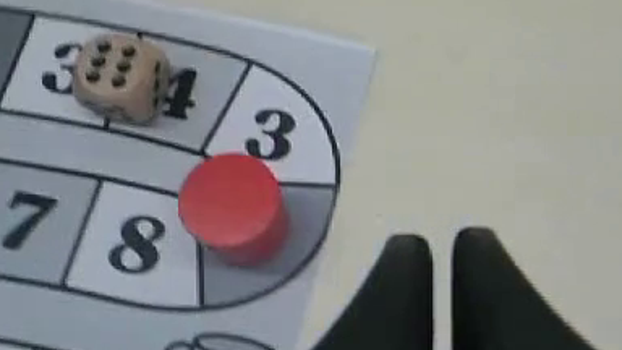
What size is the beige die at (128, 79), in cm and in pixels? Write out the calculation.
Real span: about 3.6 cm
Edge pixels: (76, 59), (165, 94)
Apparent span = sqrt((165 - 76)^2 + (94 - 59)^2) = 96 px
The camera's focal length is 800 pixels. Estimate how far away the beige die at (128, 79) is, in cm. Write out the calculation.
Distance from the camera = focal length * real span / apparent span = 800 * 3.6 / 96 = 30.0 cm
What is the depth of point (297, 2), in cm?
36.0
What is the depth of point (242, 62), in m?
0.348
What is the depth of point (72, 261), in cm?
31.6
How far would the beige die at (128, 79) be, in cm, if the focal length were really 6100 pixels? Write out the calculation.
Distance from the camera = focal length * real span / apparent span = 6100 * 3.6 / 96 = 228.8 cm
